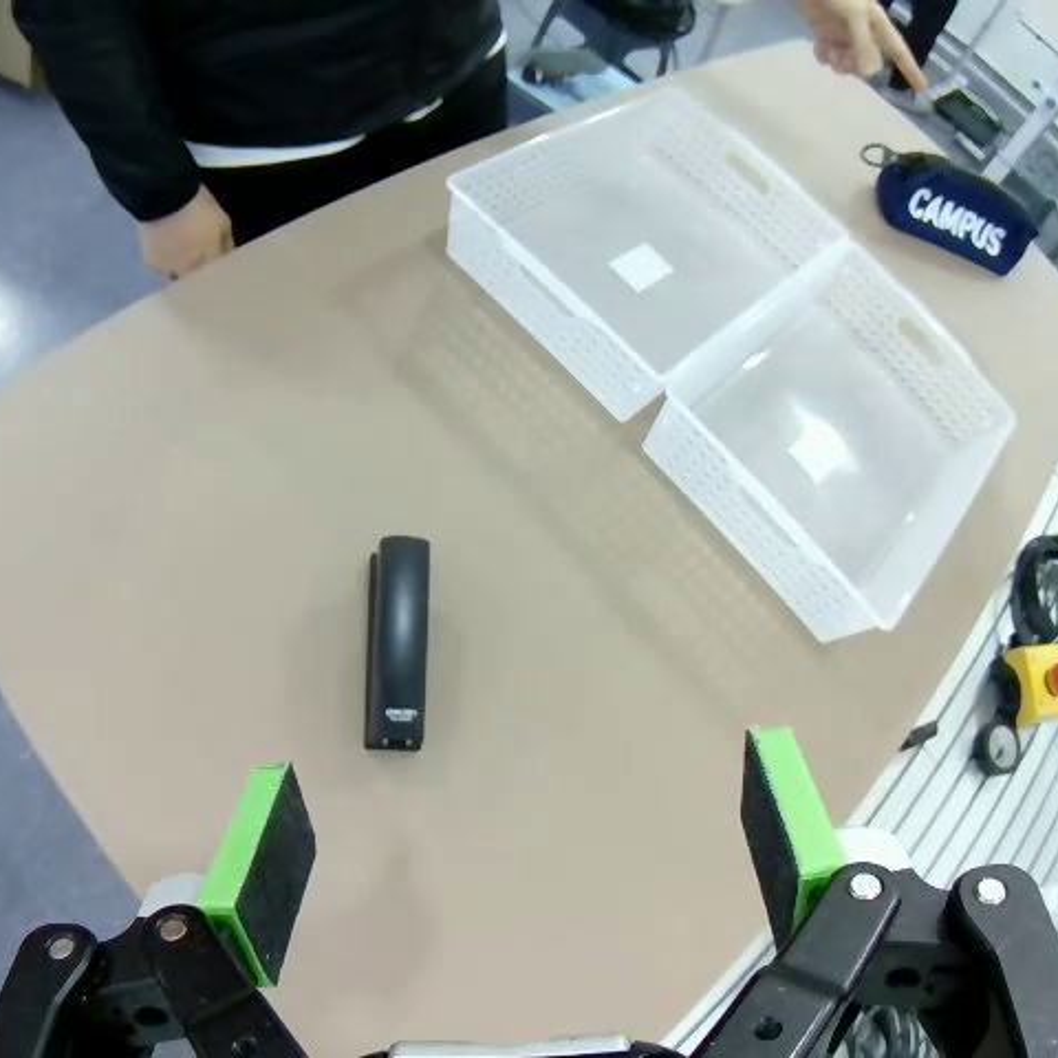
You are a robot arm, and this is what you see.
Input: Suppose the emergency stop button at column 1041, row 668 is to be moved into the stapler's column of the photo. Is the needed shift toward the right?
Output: no
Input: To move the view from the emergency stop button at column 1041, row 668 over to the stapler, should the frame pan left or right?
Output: left
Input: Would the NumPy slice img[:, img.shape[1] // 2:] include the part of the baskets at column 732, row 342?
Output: yes
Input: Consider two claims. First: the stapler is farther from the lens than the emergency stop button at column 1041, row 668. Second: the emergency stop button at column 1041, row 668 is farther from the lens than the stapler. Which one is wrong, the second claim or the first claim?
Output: the first claim
